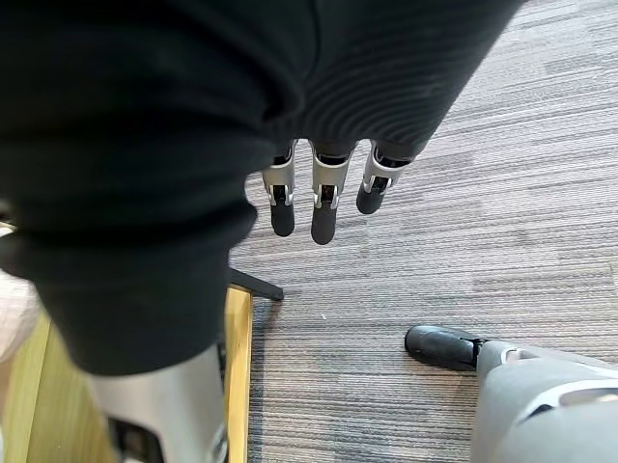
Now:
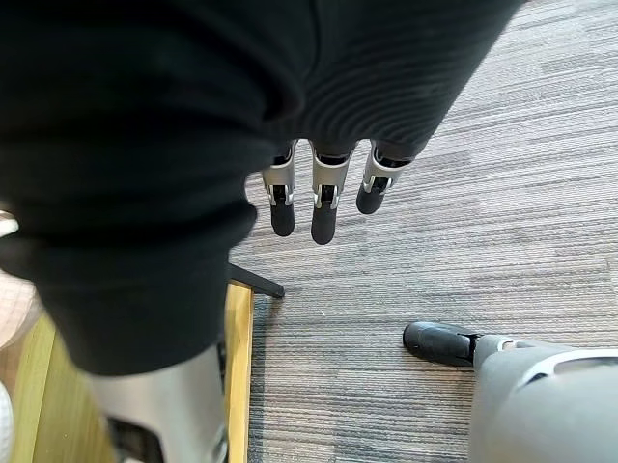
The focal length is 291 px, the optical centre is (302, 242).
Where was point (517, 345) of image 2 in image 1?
[520, 355]
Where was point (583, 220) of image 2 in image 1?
[586, 223]
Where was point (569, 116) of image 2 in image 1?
[572, 117]
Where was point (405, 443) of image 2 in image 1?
[406, 448]
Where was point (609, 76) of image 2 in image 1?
[613, 77]
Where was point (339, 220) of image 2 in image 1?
[339, 221]
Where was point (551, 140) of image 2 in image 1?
[554, 141]
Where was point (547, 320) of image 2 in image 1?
[549, 324]
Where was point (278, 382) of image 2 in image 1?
[277, 387]
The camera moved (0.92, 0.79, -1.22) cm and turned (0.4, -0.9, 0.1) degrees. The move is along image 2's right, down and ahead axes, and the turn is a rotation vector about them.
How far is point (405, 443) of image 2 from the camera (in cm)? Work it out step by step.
In image 1: (406, 448)
Lens distortion: small
With the camera's turn undone = (406, 448) rotated by (-0.4, 0.9, -0.1) degrees = (412, 452)
Shift in y = 452 - 443 = 9 px, too small to triangulate
Estimated depth ≈ 47.7 cm
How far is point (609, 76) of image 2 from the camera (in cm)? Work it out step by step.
In image 1: (613, 77)
Lens distortion: too large to triangulate
Estimated depth ≈ 51.3 cm
